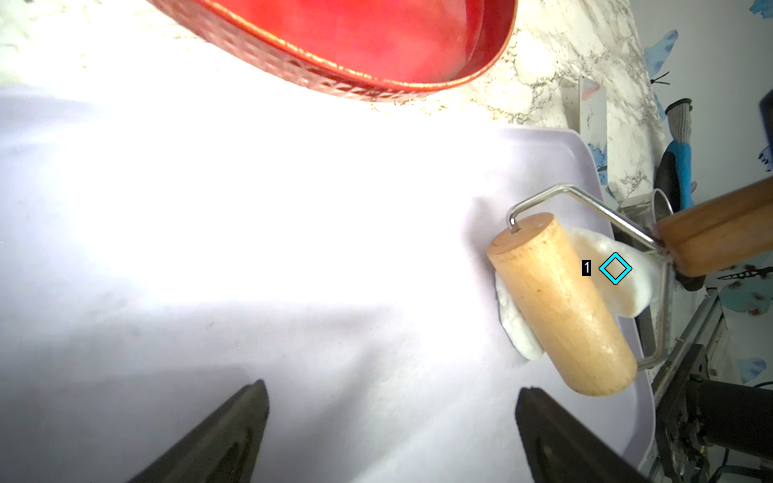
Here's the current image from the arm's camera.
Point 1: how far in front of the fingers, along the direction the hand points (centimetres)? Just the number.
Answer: 6.3
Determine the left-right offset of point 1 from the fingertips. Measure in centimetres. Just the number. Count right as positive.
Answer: +12.2
